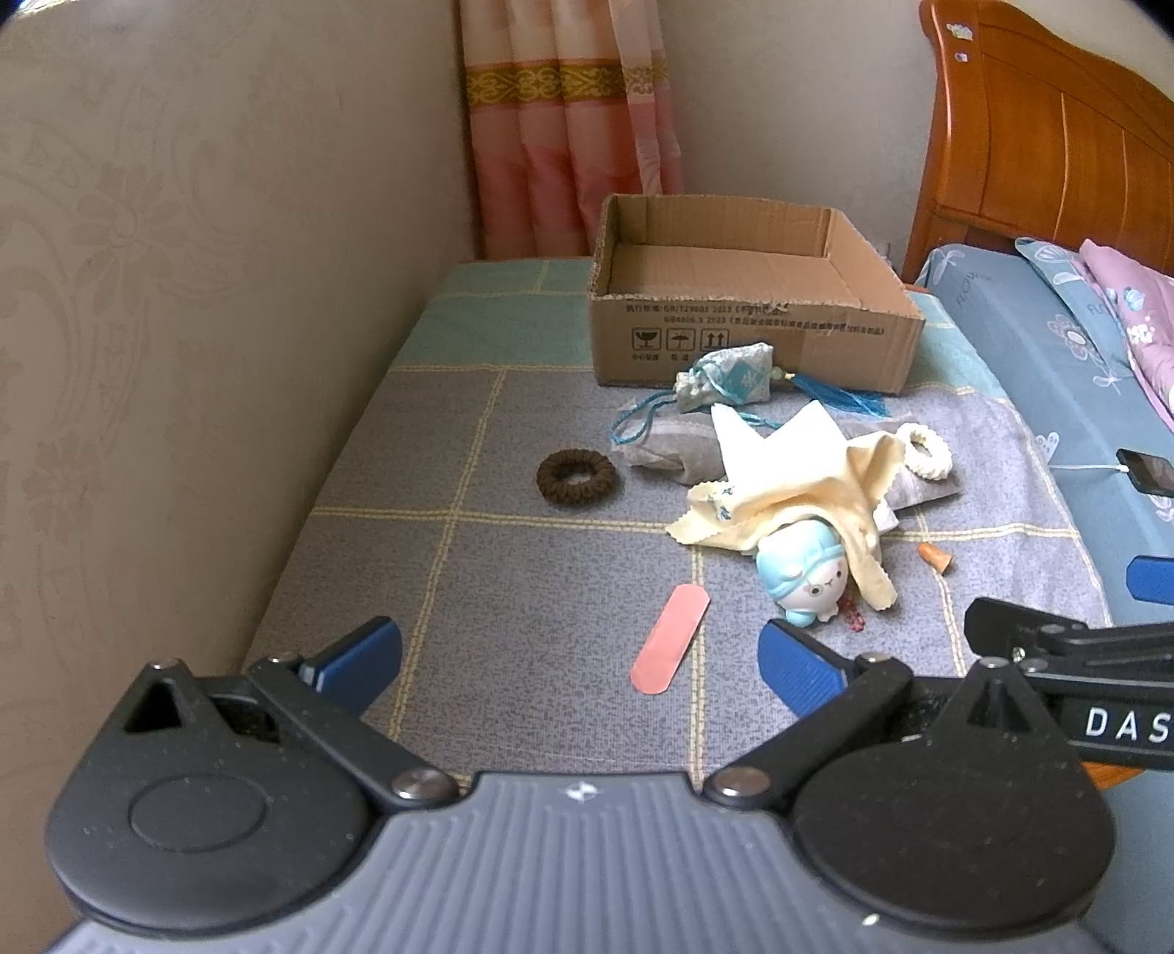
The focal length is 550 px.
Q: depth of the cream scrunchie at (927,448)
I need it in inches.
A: 12.7
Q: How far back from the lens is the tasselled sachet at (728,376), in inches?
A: 14.4
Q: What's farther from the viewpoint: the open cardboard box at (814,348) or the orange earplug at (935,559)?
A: open cardboard box
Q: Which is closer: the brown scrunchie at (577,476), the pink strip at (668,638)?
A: pink strip
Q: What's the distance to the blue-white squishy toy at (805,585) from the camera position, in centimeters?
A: 24.7
